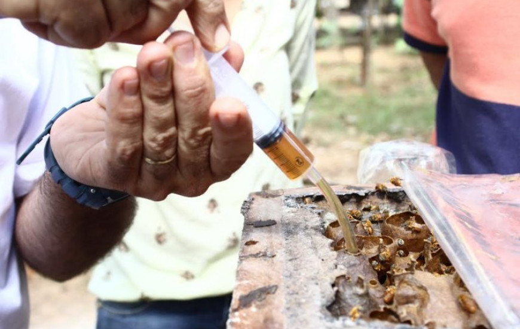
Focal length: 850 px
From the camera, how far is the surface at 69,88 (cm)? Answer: 77.8 cm
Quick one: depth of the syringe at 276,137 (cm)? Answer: 54.7 cm
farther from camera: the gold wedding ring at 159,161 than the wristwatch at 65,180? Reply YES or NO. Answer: NO
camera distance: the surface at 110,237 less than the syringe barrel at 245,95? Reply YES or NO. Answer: NO
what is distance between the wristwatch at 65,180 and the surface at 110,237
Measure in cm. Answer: 14.6 cm
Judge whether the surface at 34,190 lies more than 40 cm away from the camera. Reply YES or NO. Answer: YES
